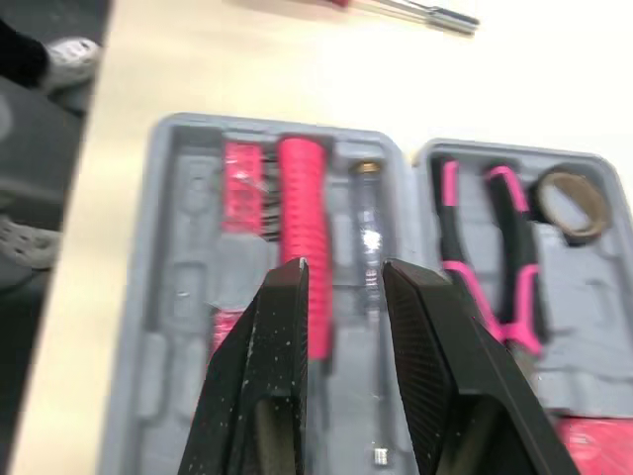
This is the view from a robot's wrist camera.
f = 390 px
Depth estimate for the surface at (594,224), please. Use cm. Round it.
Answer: The surface at (594,224) sits about 20 cm away.
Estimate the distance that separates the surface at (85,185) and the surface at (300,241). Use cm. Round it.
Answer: Close to 10 cm.
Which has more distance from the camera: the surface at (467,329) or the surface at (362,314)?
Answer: I think the surface at (362,314).
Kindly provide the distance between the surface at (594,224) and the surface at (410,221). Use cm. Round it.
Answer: About 11 cm.
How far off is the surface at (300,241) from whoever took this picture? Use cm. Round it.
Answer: Looks like 17 cm.
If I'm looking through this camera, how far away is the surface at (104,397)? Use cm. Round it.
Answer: It's 15 cm away.
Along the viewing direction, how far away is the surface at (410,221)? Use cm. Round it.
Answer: That's 18 cm.
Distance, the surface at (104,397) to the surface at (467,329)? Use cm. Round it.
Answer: Best guess: 15 cm.
